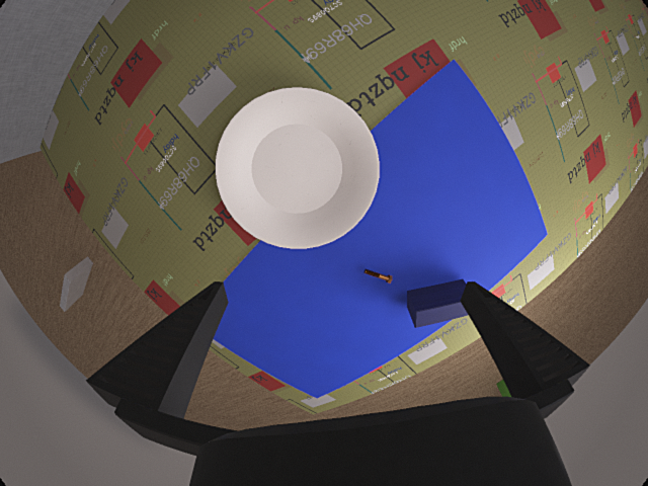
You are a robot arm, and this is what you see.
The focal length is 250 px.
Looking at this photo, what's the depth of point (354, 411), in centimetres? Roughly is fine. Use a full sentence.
From the lens, point (354, 411) is about 179 centimetres away.
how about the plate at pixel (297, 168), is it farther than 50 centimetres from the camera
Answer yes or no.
no
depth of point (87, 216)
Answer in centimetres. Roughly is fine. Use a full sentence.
From the viewpoint of this photo, point (87, 216) is 35 centimetres away.
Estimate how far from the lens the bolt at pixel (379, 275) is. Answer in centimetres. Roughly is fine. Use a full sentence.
The bolt at pixel (379, 275) appears at a camera distance of 38 centimetres.
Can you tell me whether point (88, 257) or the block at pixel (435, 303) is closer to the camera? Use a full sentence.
In the depth comparison of point (88, 257) and the block at pixel (435, 303), the closer one is the block at pixel (435, 303).
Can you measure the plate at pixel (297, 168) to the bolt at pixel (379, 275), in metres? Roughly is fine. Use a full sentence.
The 3D distance between the plate at pixel (297, 168) and the bolt at pixel (379, 275) comes to 0.20 metres.
